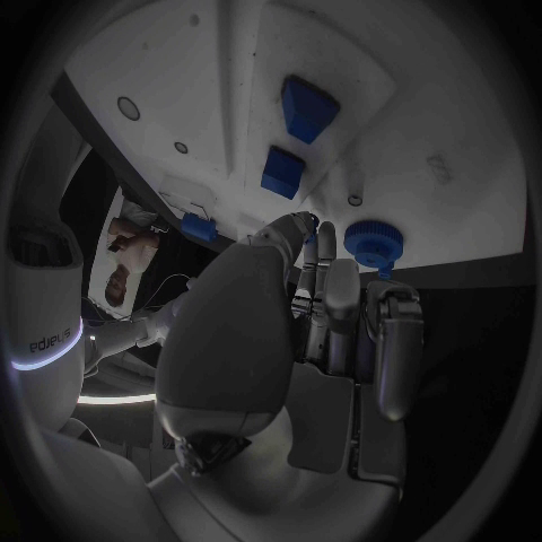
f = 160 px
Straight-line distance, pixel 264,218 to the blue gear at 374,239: 13.2 centimeters.
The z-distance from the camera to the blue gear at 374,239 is 12.4 centimeters.
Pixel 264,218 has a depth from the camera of 19.8 centimeters.
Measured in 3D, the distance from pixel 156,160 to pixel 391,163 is 21.6 centimeters.
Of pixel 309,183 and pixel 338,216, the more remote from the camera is pixel 338,216.
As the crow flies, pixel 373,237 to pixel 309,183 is 7.2 centimeters.
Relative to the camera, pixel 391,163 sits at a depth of 6.4 centimeters.
